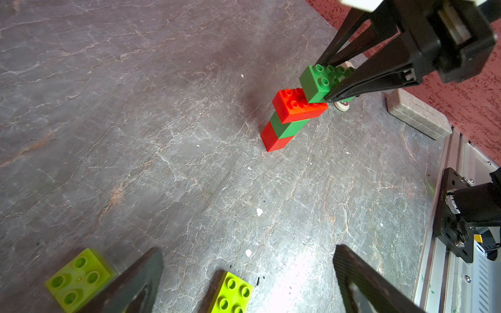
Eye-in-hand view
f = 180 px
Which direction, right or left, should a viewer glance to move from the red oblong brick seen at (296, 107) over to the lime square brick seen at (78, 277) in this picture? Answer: left
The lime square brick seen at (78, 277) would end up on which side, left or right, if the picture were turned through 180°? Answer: right
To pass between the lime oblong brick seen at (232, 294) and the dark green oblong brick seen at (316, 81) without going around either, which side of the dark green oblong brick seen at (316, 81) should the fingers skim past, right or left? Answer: left
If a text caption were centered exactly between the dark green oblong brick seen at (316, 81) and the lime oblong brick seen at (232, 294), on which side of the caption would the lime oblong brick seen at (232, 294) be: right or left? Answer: left
